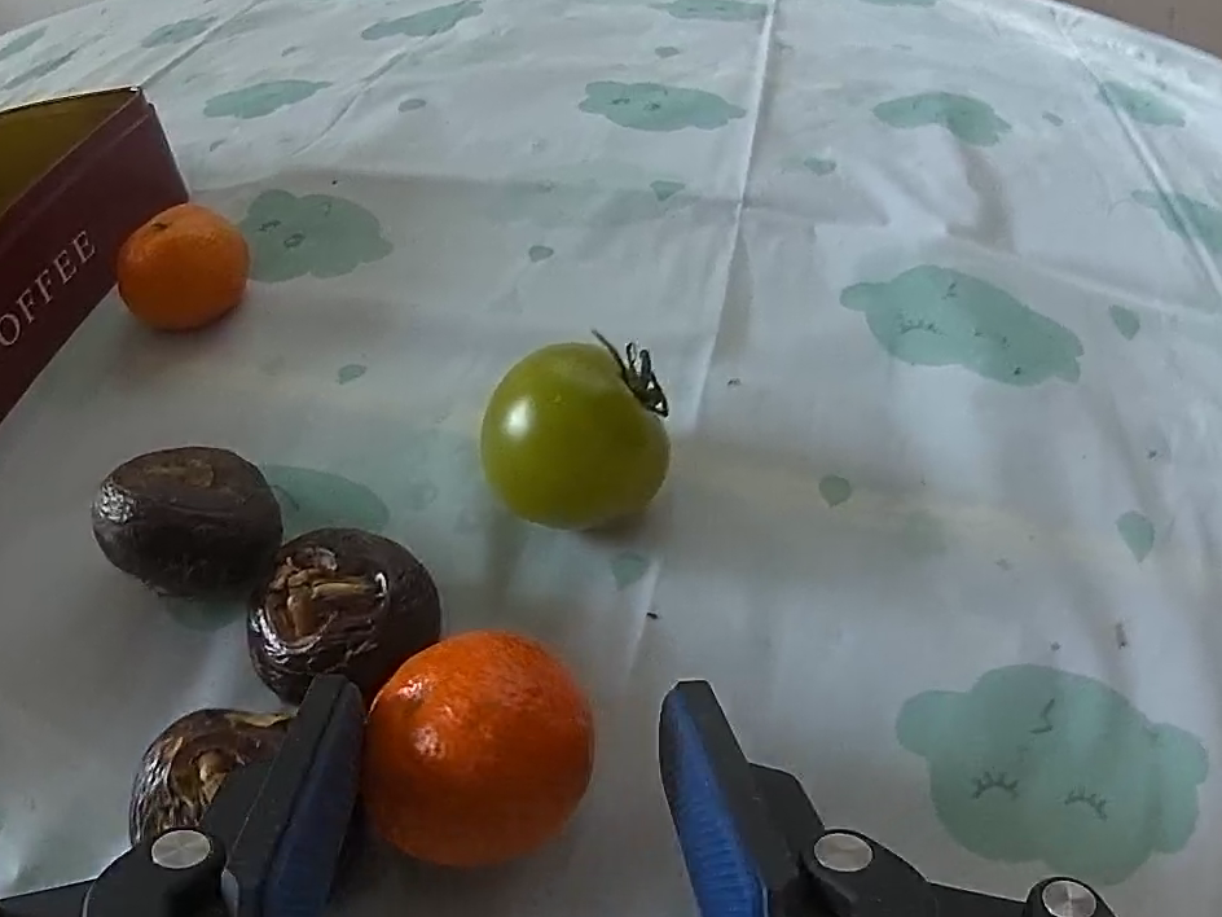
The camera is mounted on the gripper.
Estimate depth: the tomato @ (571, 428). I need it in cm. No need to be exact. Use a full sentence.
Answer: The tomato @ (571, 428) has a depth from the camera of 15 centimeters.
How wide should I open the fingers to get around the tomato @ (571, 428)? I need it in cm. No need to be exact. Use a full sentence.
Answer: The tomato @ (571, 428) is approximately 4 centimeters in width.
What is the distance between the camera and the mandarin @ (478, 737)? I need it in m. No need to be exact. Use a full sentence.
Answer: The estimated depth of the mandarin @ (478, 737) from the camera is 0.10 meters.
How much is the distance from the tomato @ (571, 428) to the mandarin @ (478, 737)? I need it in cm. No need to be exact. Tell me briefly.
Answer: Straight-line distance, the tomato @ (571, 428) to the mandarin @ (478, 737): 6 centimeters.
